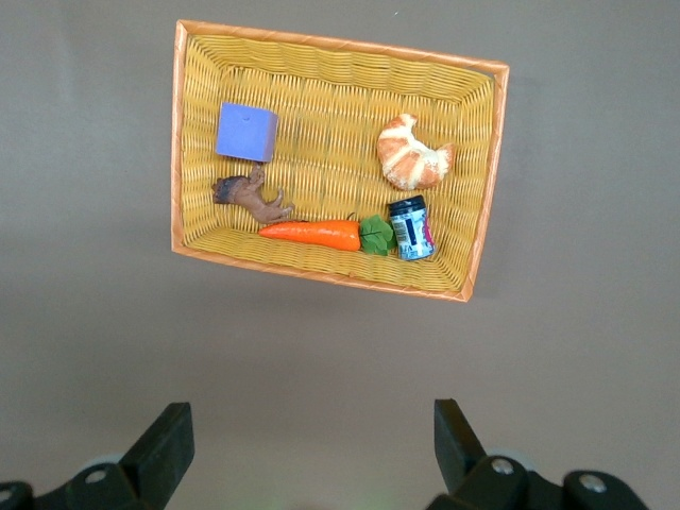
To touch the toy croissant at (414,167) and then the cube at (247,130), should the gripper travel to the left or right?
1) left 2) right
1
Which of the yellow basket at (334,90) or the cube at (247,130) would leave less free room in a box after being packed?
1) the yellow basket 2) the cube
1
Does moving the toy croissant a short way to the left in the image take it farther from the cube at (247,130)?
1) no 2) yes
1
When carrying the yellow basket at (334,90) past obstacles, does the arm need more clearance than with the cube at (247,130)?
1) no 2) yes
2
